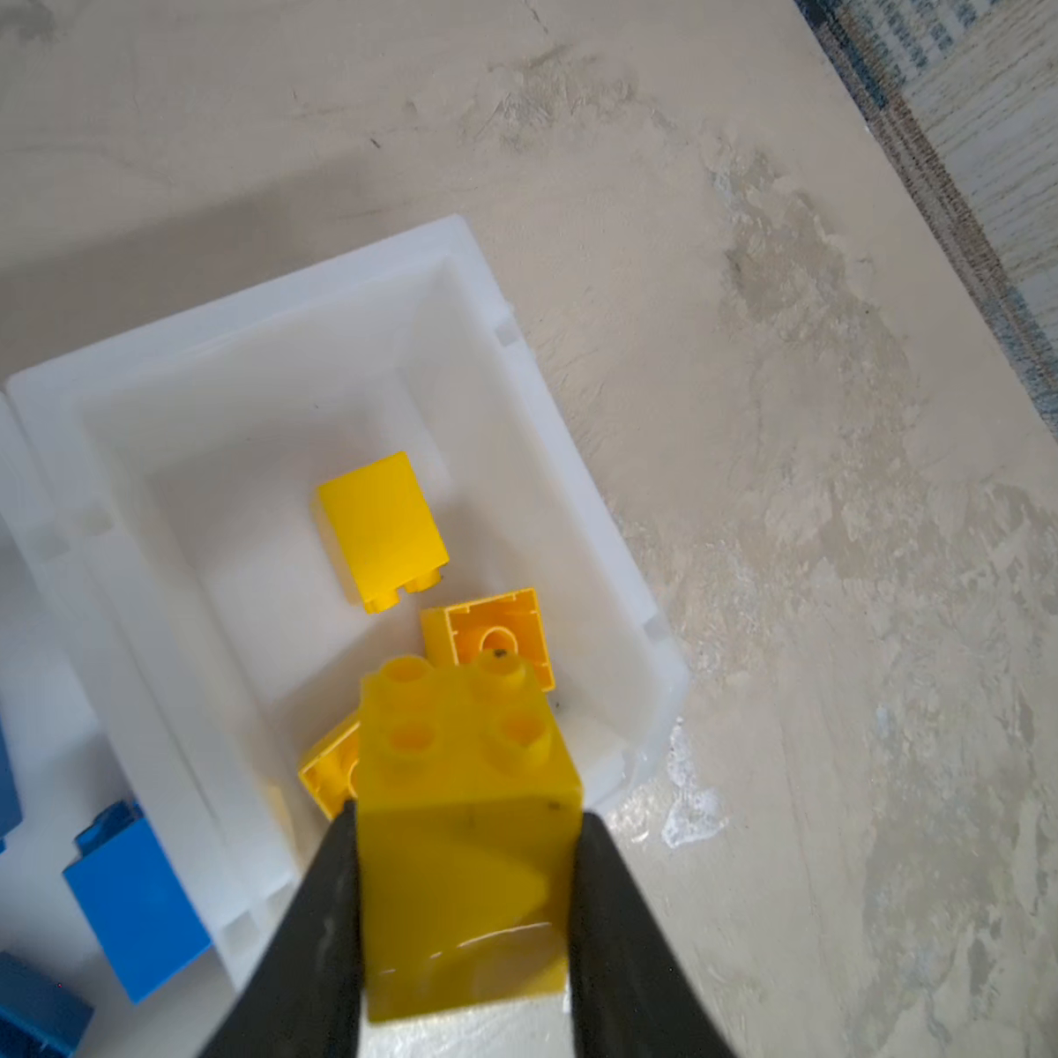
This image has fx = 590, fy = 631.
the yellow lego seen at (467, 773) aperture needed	1.2 inches
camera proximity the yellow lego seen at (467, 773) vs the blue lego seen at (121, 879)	The yellow lego
